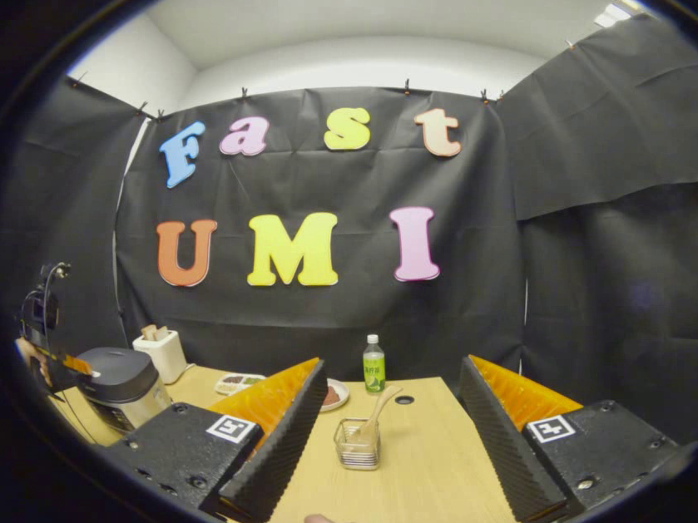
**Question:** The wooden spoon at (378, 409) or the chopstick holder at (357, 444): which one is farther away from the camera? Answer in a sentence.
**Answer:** It would be the wooden spoon.

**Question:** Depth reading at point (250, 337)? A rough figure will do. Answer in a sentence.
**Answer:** Its depth is about 96 centimetres.

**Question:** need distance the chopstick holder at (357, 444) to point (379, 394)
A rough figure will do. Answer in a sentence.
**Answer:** It's about 34 centimetres.

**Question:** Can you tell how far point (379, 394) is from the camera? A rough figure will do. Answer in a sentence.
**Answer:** That's 70 centimetres.

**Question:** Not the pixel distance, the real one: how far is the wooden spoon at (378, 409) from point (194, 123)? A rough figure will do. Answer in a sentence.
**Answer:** I get 151 centimetres.

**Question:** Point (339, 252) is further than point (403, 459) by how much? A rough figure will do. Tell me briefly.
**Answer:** Looks like 62 centimetres.

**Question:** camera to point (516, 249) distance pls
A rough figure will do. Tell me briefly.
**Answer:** Maybe 91 centimetres.

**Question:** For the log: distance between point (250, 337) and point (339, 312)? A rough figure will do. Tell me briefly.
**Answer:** Around 37 centimetres.

